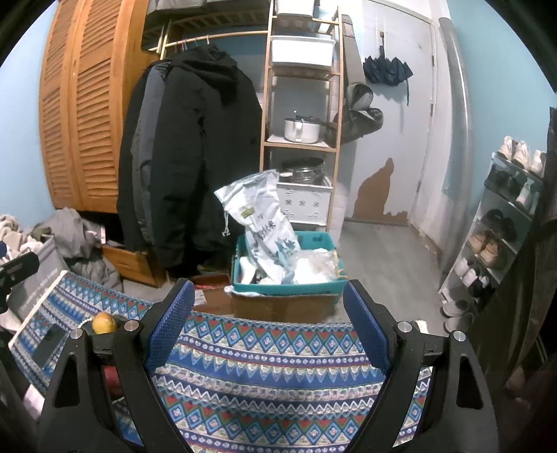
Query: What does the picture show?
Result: A gripper's dark jaws reach over a patterned blue cloth in a cluttered room with hanging jackets, a shelving unit and a rack of shoes.
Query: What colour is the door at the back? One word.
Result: White
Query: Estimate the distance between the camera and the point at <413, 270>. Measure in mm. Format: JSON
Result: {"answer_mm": 1183}
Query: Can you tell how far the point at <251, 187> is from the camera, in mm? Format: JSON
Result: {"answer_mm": 657}
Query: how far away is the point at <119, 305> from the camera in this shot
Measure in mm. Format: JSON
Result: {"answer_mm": 447}
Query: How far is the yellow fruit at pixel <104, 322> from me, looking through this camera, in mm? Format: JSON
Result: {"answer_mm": 337}
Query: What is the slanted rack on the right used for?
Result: Storing shoes
